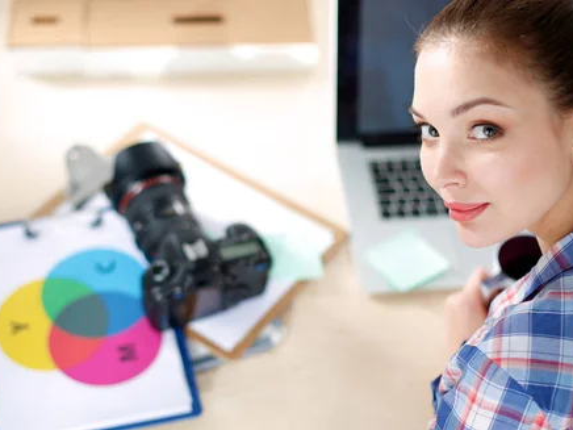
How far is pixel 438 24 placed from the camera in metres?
0.65

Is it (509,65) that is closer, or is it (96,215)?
(509,65)

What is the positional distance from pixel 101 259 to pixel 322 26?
55 centimetres

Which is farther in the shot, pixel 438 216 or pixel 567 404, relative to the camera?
pixel 438 216

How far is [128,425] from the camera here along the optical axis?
0.84m

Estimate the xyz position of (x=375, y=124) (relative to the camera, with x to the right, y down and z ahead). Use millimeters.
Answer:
(110, -113, 1089)

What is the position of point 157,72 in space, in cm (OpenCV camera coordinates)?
(-18, -20, 123)

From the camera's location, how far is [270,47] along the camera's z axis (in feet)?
4.00

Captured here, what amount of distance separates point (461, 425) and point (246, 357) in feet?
0.93

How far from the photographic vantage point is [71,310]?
93 centimetres

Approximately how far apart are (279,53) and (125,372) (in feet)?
1.78

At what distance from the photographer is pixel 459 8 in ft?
2.12

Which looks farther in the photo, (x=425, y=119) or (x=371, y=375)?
(x=371, y=375)

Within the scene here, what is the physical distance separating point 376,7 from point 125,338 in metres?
0.47

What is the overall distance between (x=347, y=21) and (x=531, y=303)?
47 cm

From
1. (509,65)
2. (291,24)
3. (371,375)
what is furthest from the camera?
(291,24)

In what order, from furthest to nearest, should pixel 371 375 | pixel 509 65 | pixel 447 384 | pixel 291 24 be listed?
pixel 291 24
pixel 371 375
pixel 447 384
pixel 509 65

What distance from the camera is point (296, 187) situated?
1102 millimetres

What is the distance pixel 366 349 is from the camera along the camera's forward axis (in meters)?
0.92

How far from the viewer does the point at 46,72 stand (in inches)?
48.0

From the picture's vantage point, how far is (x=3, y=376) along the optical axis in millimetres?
868

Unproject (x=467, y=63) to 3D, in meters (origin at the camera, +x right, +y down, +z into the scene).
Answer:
(0.13, -0.11, 0.62)

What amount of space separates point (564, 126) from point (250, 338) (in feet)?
1.39
